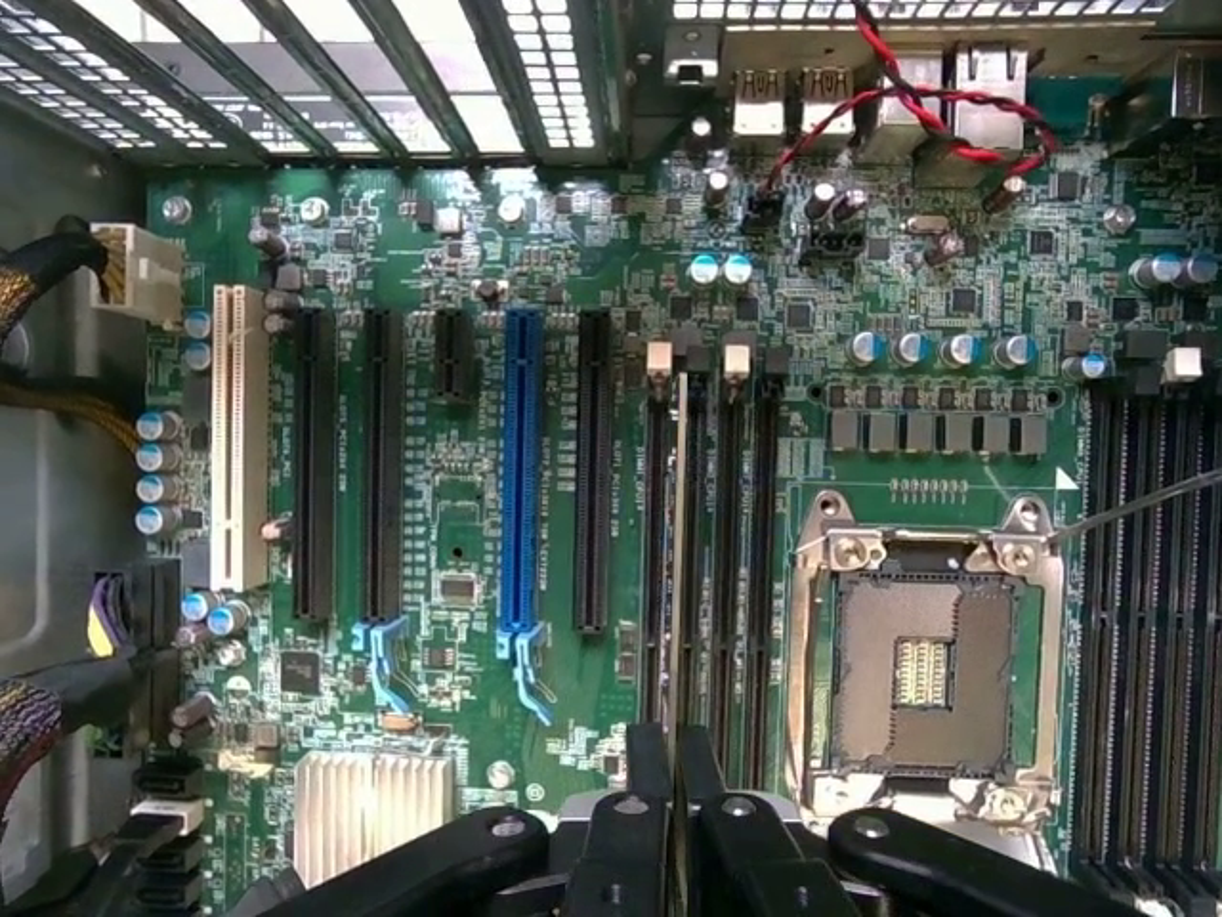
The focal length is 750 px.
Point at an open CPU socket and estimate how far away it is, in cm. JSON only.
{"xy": [927, 660], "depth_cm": 21.4}
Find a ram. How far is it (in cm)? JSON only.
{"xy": [680, 553], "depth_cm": 21.2}
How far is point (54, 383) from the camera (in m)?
0.196
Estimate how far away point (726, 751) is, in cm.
21.6
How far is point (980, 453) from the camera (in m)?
0.211
